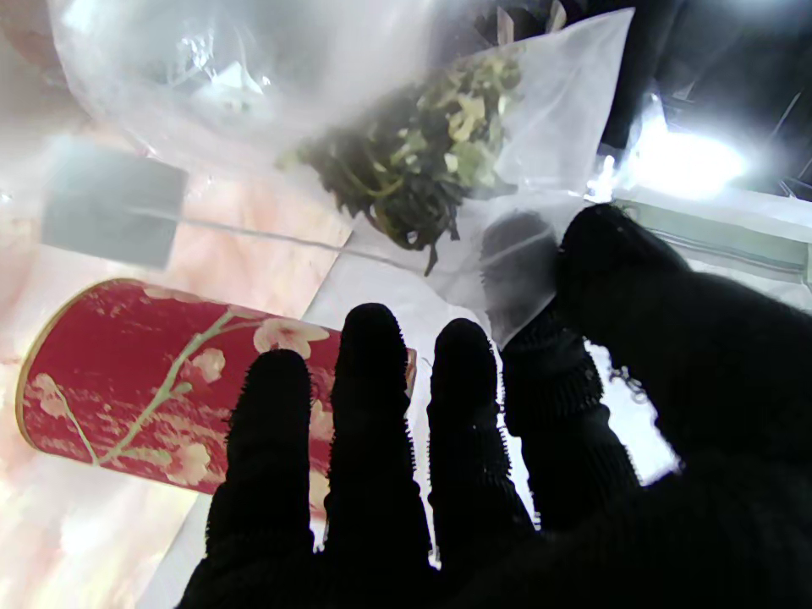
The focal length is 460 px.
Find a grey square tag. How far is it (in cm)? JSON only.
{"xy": [112, 212], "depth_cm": 25.6}
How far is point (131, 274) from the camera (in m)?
0.282
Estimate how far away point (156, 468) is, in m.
0.227
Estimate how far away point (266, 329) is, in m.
0.246
